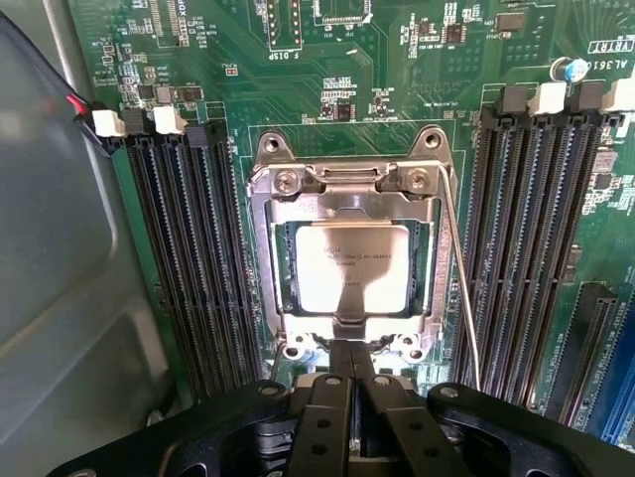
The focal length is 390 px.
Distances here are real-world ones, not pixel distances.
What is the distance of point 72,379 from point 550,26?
0.192m

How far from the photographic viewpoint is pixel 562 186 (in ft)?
0.447

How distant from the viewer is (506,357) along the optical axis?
0.168 m

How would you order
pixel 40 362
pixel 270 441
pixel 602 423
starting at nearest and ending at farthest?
1. pixel 270 441
2. pixel 40 362
3. pixel 602 423

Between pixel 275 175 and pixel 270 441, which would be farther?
pixel 275 175

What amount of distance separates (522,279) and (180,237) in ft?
0.447

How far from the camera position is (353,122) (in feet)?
0.440

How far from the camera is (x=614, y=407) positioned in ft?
0.556

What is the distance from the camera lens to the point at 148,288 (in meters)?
0.172

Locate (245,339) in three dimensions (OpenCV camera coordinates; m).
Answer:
(-0.033, 0.044, 0.178)

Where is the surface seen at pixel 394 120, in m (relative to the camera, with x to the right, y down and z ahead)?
(0.026, -0.042, 0.132)

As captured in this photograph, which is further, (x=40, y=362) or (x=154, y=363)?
(x=154, y=363)

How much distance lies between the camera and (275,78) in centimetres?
13.0

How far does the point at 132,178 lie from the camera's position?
5.83 inches

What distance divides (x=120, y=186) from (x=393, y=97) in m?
0.107

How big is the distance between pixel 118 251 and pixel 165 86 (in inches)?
2.67

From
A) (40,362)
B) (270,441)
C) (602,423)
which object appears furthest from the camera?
(602,423)

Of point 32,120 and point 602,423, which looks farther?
point 602,423

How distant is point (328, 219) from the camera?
5.62 inches

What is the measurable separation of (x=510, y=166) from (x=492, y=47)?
0.126ft

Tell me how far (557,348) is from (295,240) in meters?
0.124

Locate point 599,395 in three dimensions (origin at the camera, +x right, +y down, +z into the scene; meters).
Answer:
(0.127, 0.068, 0.174)

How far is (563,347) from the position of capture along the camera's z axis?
16.8cm
